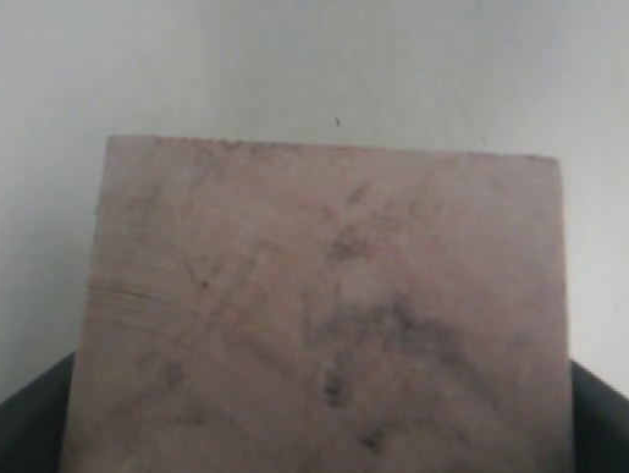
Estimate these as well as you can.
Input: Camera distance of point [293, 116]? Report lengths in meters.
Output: 0.179m
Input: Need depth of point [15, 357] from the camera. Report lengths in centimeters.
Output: 17.0cm
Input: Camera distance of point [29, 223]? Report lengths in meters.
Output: 0.176m
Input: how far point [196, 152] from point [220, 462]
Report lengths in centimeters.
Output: 4.3cm
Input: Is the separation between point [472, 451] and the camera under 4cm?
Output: No
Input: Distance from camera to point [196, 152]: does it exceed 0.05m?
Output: Yes
